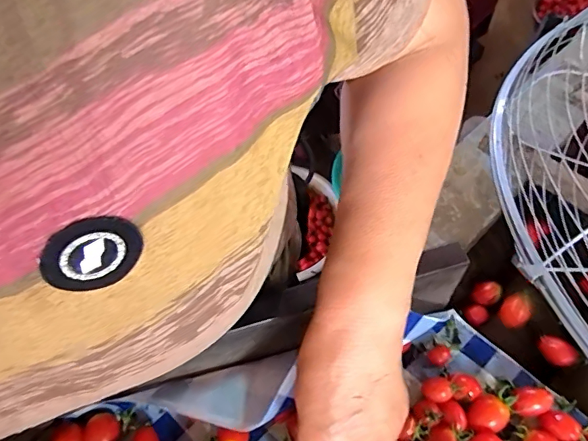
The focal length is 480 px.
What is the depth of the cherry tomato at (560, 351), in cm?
47.4
